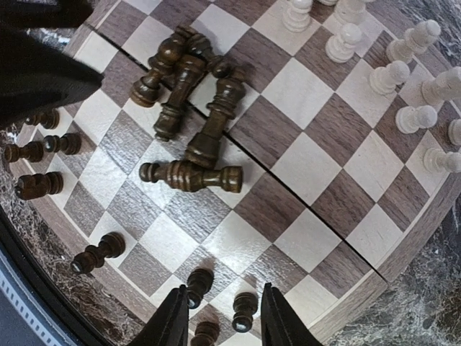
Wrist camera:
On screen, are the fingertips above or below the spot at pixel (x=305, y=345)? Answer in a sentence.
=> In the 2D image, the fingertips are above the spot at pixel (x=305, y=345).
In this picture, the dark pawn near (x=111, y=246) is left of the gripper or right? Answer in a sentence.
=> Relative to the end effector, the dark pawn near (x=111, y=246) falls on the left.
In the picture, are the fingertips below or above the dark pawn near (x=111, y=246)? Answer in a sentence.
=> The fingertips appear below the dark pawn near (x=111, y=246) in the picture.
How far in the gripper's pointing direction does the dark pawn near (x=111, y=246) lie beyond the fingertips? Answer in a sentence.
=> The forward distance from the fingertips along the gripper's pointing direction to the dark pawn near (x=111, y=246) is 4.5 centimetres.
